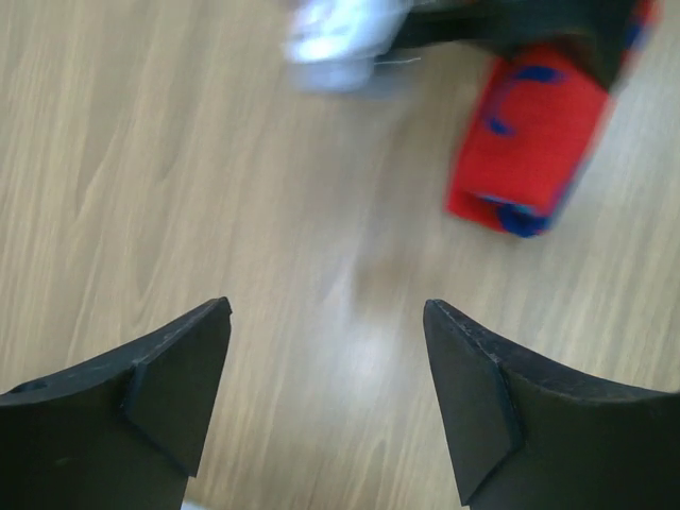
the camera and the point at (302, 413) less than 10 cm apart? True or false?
False.
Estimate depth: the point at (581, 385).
Around 7.1 cm.
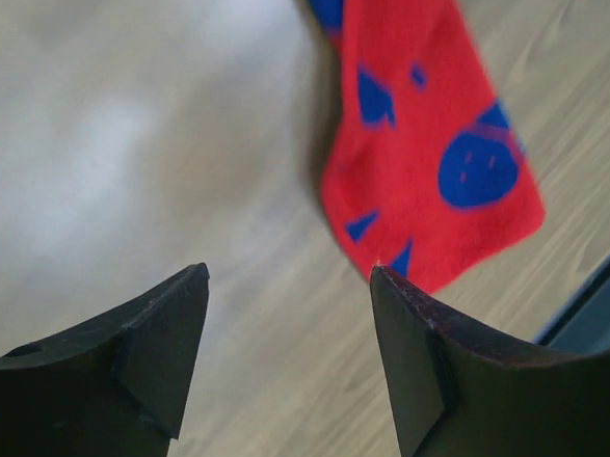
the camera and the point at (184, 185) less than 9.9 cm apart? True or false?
False.
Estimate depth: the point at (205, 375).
Around 26.4 cm.
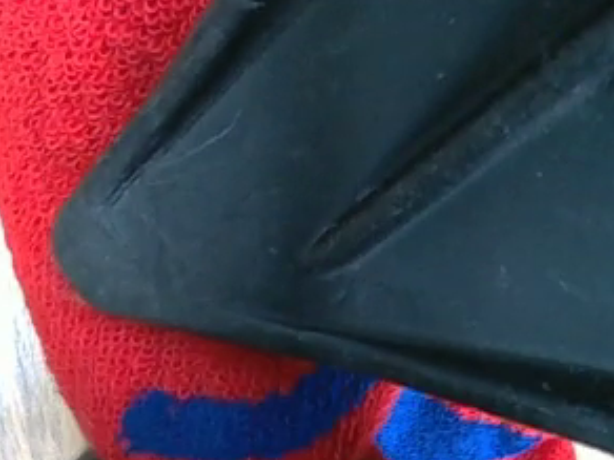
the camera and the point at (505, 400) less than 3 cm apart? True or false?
False.
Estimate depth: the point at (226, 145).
Around 7.7 cm.
